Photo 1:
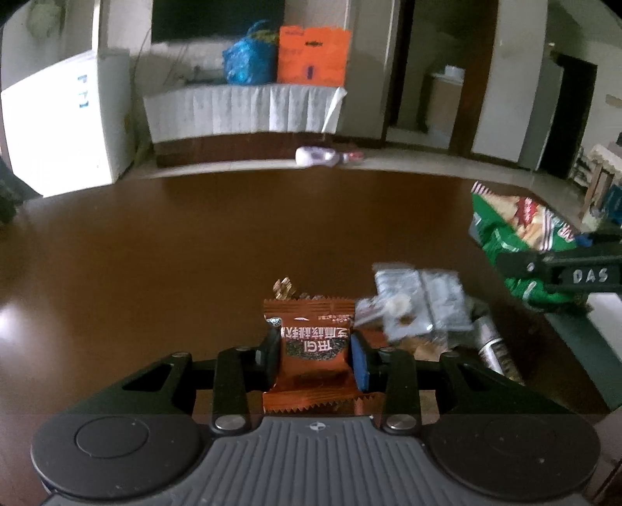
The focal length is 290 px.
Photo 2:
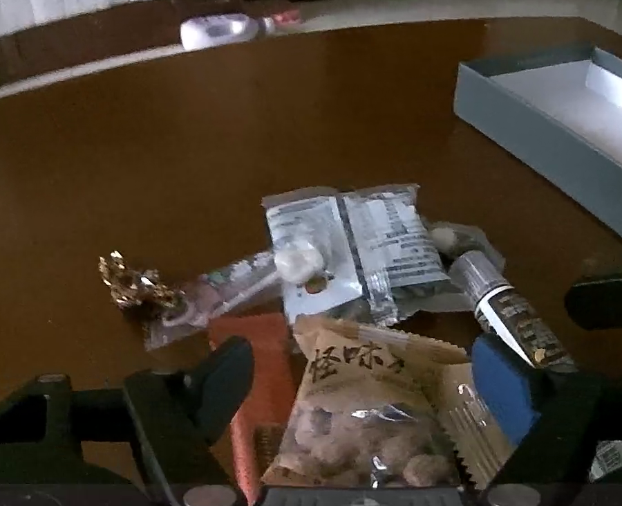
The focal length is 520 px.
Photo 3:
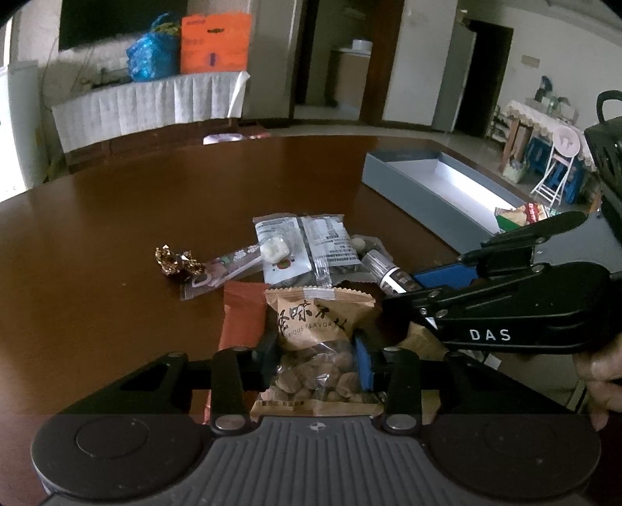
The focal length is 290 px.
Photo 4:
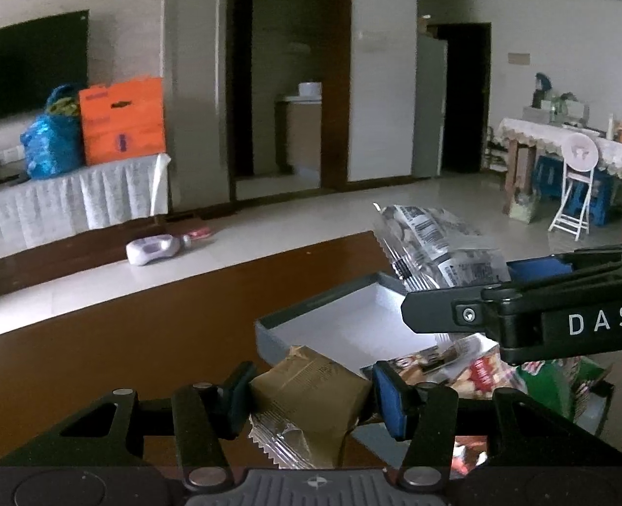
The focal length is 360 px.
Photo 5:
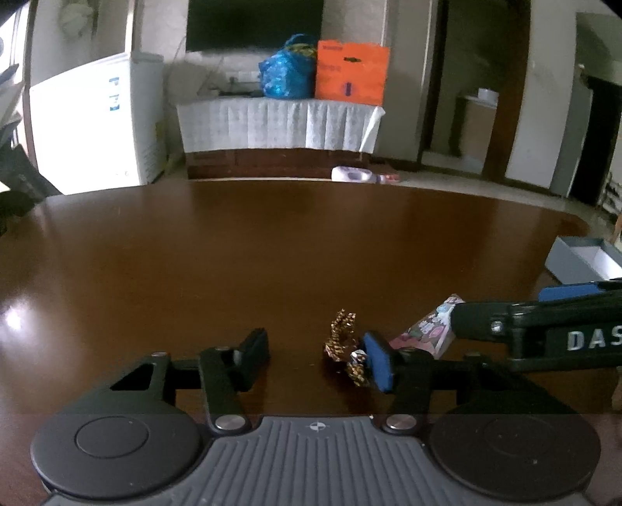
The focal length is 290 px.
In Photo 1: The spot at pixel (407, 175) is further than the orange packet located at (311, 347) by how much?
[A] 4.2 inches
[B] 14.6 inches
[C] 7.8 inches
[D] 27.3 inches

B

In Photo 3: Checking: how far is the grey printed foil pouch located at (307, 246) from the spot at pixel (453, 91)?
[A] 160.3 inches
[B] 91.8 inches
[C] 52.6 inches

A

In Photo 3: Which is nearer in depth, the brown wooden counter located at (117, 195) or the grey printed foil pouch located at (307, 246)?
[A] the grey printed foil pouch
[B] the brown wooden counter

A

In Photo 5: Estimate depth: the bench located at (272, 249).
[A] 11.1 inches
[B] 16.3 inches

A

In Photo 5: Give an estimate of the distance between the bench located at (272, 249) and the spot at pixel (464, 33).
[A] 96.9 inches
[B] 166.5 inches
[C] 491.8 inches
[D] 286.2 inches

B

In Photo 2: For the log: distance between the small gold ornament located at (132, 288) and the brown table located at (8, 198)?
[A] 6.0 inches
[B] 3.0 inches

A

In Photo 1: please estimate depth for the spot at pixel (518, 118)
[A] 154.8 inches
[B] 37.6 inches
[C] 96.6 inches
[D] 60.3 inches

C

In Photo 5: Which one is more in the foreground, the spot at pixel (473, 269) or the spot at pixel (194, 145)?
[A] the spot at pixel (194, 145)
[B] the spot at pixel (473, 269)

B

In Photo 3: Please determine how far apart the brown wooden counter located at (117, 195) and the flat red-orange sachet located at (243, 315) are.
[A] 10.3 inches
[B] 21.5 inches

A

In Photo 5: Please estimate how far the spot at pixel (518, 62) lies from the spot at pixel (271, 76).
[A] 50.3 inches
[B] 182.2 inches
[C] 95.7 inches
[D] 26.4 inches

C

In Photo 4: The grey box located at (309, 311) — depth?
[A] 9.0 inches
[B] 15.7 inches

B

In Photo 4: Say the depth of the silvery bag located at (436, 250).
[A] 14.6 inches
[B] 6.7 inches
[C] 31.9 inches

B

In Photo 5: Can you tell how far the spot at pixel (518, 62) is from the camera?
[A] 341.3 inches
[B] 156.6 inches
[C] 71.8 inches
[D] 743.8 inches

C

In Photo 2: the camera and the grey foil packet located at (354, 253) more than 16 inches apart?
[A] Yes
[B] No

B

